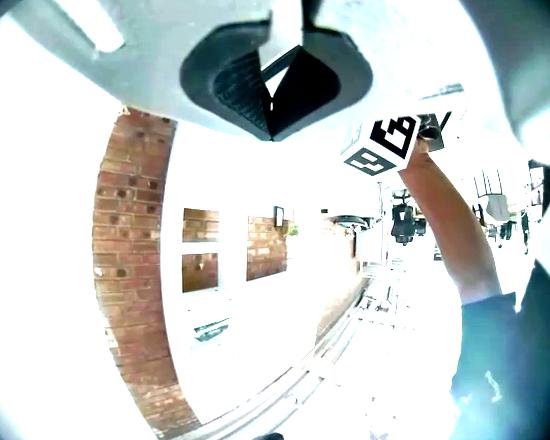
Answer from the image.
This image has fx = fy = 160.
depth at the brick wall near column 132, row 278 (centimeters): 55.5
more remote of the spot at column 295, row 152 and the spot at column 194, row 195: spot at column 194, row 195
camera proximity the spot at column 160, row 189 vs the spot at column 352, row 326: spot at column 160, row 189
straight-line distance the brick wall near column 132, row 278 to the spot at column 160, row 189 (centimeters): 45.4
